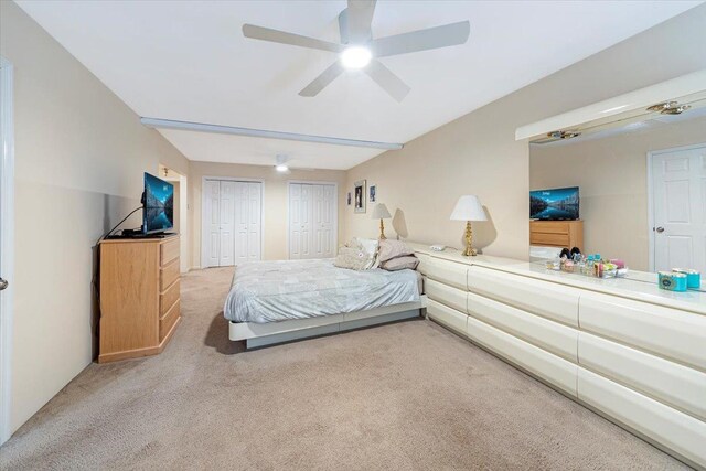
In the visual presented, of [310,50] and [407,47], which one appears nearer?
[407,47]

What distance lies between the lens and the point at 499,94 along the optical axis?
2625mm

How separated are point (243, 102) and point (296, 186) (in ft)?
12.2

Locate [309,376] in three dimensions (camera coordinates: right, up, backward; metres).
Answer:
(-0.32, -1.03, -2.03)

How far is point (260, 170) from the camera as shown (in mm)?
6219

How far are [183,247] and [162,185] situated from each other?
302 cm

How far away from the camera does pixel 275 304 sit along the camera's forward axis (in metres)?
2.39

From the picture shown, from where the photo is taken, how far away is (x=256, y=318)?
2.33 m

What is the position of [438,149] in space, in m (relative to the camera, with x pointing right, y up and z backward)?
(1.11, 1.12, -3.62)

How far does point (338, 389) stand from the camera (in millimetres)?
1873

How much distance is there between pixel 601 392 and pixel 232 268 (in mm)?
5890

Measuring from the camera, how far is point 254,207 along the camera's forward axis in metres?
6.27

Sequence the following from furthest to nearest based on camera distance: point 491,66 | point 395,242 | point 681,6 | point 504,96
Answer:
point 395,242, point 504,96, point 491,66, point 681,6

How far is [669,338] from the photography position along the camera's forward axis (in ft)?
4.33

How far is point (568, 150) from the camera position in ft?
7.17

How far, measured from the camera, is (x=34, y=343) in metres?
1.64

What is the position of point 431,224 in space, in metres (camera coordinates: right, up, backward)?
(1.08, 0.15, -3.80)

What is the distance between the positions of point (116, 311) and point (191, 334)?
0.70m

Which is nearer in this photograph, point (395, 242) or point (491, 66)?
point (491, 66)

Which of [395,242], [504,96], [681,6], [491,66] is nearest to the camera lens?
[681,6]

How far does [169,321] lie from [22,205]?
4.82 feet

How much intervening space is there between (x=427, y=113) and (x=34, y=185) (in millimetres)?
3255
